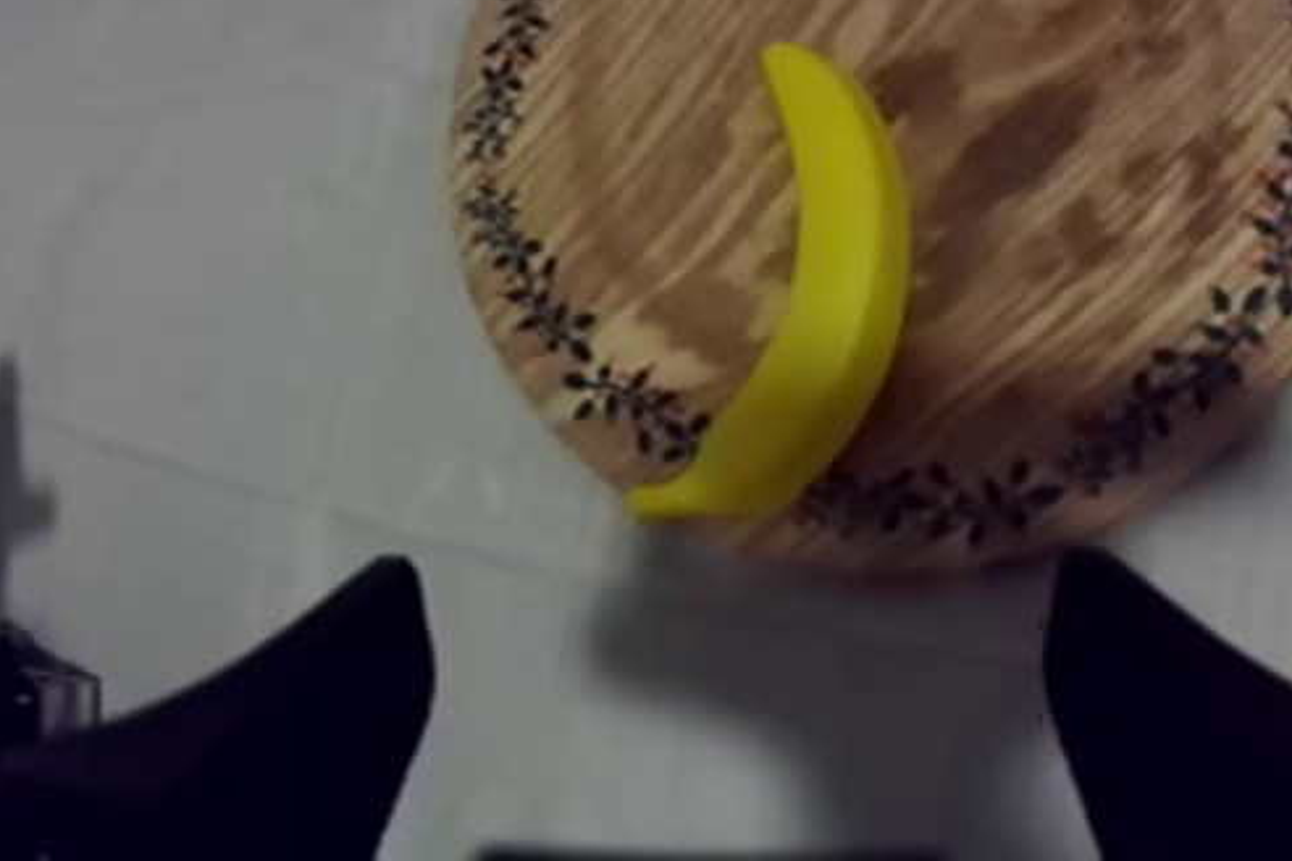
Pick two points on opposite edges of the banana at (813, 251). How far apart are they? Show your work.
Actual span ~ 12.3 cm
Edges: (732, 516), (863, 90)
Apparent span = sqrt((863 - 732)**2 + (516 - 90)**2) = 446 px
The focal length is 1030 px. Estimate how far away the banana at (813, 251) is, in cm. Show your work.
Depth = focal length * actual span / apparent span = 1030 * 12.3 / 446 = 28.4 cm
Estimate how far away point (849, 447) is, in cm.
28.6
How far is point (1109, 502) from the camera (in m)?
0.260
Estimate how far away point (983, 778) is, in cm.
26.9
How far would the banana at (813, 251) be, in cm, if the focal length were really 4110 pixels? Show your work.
Depth = focal length * actual span / apparent span = 4110 * 12.3 / 446 = 113.3 cm
